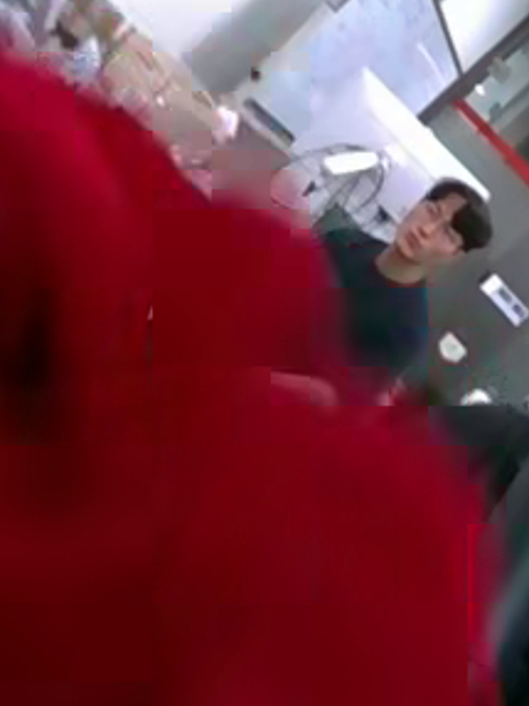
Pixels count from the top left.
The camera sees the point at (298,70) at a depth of 394.9 cm.
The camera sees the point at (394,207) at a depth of 373.3 cm.
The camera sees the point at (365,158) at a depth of 362.5 cm.
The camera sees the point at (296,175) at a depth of 378.8 cm.
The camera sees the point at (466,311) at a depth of 516.6 cm.
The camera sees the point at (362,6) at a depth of 396.2 cm.
